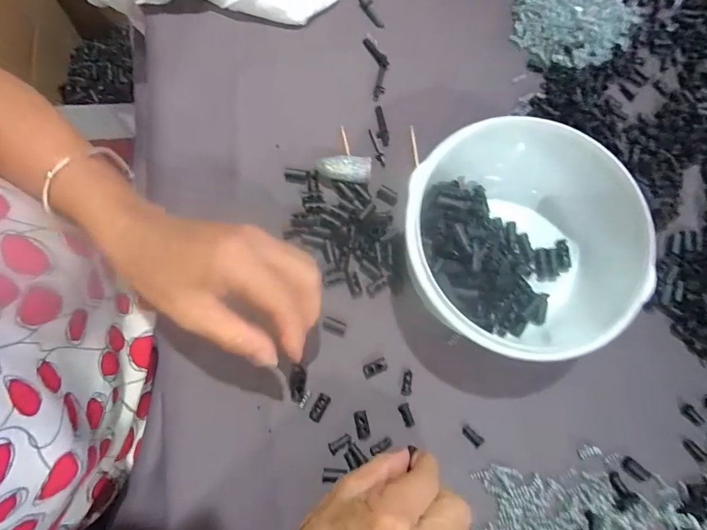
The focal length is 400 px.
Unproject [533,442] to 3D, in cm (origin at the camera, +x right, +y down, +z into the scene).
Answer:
(13.7, 13.5, 30.4)

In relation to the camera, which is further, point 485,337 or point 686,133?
point 686,133

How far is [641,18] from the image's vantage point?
0.381m

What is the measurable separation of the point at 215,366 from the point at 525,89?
0.361 m

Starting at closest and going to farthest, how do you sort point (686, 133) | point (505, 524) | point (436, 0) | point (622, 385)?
1. point (505, 524)
2. point (622, 385)
3. point (686, 133)
4. point (436, 0)

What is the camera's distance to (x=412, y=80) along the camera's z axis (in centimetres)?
38.0

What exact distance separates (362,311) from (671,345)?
0.254 meters

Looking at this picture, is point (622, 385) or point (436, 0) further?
point (436, 0)

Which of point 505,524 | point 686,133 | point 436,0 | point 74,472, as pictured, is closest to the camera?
point 74,472

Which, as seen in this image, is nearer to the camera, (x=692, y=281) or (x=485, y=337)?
(x=485, y=337)

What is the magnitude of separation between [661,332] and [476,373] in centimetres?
15.9

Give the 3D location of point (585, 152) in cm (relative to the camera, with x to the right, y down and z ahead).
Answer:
(16.2, -7.8, 28.0)

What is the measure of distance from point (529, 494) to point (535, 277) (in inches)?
6.43

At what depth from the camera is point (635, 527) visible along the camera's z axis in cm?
29.1

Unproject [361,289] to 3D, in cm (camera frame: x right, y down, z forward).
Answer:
(0.6, 2.0, 32.2)

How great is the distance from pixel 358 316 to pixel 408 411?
0.266 ft

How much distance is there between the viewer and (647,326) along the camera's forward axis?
1.071 ft

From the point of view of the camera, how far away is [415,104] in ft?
1.269

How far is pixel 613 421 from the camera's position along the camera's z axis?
31.1cm

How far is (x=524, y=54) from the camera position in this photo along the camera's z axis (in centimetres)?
37.5

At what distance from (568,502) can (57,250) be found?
39.9 cm

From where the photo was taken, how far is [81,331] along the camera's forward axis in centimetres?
28.3

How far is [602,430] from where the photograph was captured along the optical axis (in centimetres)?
30.9
